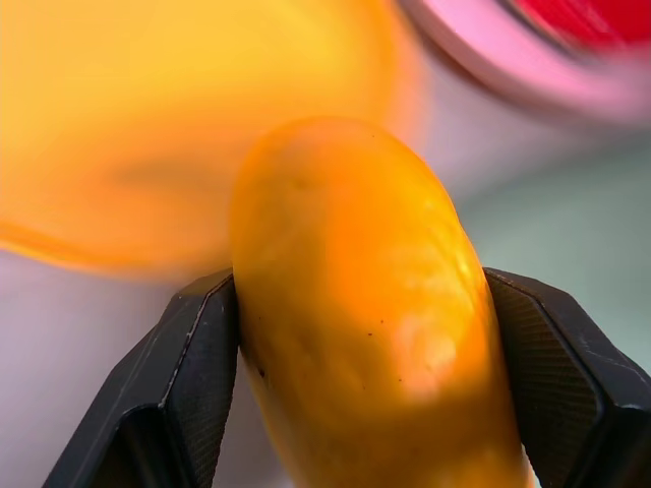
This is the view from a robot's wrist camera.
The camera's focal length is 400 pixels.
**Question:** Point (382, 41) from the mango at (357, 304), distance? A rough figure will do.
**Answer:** 17 centimetres.

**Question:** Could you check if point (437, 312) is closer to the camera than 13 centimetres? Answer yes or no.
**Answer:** Yes.

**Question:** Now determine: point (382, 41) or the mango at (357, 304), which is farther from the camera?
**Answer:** Point (382, 41).

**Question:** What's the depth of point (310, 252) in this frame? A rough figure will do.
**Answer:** 7 centimetres.

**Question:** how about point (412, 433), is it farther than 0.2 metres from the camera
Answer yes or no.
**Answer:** No.

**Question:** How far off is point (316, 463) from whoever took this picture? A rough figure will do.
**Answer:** 7 centimetres.

